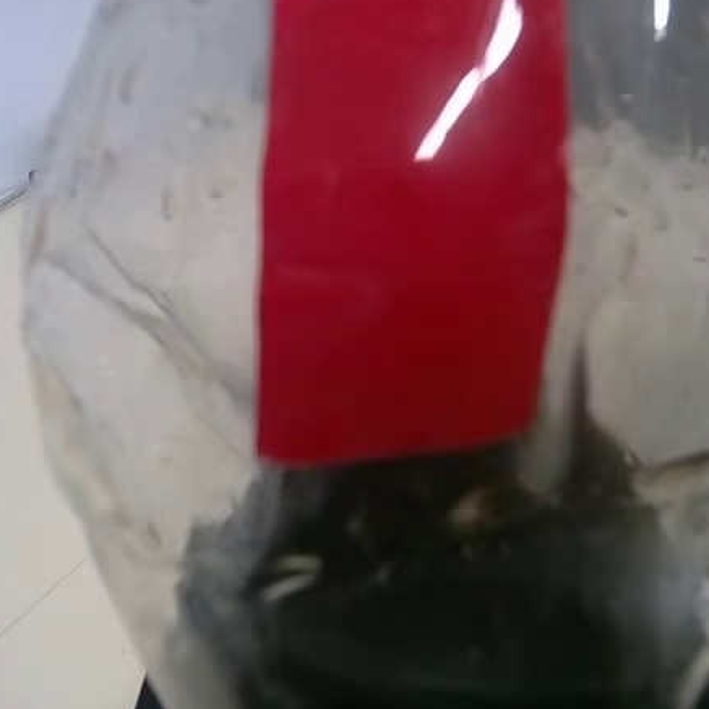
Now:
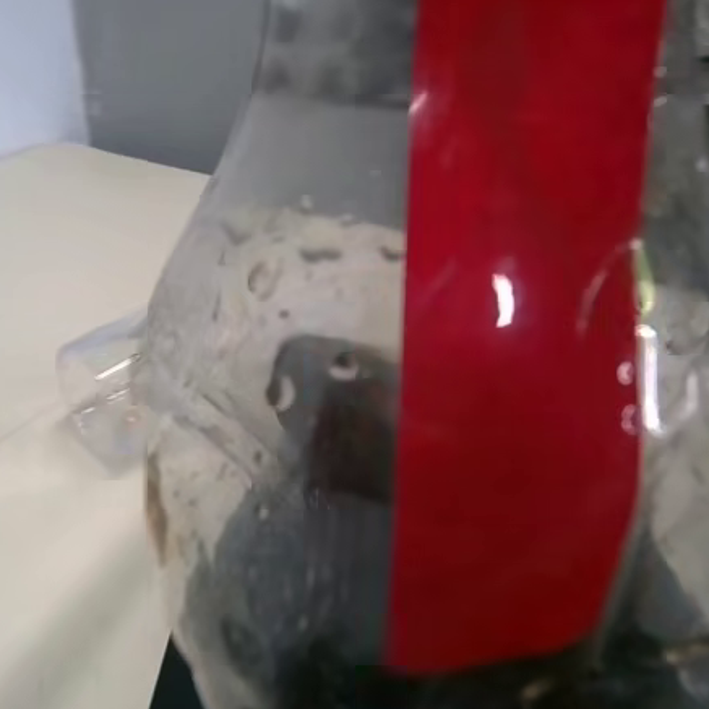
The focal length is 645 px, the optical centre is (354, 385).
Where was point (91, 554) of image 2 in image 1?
hidden
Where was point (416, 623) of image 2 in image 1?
on the gripper
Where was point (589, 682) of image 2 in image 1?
on the gripper
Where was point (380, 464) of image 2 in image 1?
on the gripper
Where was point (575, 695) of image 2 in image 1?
on the gripper
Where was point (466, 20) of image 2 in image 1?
out of view
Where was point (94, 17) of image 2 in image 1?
out of view
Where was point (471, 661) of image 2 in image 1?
on the gripper
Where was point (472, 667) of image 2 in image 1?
on the gripper
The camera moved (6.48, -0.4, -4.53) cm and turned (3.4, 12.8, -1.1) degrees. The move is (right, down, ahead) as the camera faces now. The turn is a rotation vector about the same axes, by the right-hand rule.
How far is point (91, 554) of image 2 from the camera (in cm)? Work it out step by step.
In image 1: hidden, so can't triangulate
Depth by eye ~ 28.2 cm
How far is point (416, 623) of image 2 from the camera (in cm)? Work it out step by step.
In image 1: it moves with the camera, so can't triangulate
Depth by eye ~ 7.8 cm
